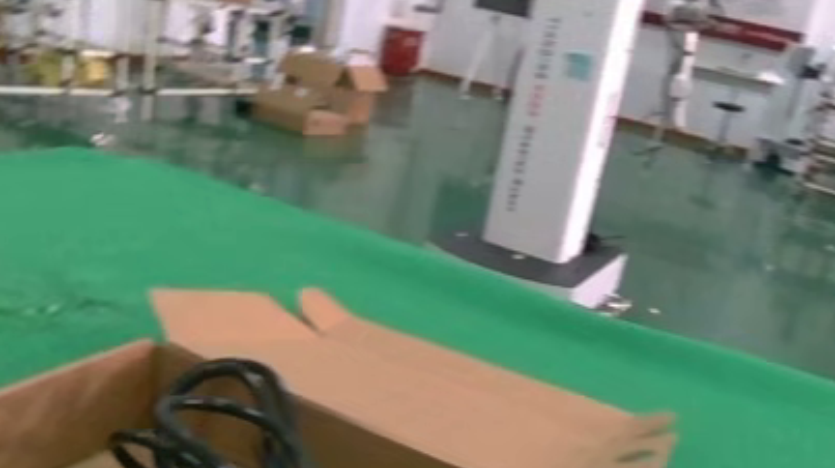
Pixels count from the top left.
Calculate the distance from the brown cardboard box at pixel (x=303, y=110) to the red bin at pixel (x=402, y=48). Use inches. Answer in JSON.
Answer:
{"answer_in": 85.8}
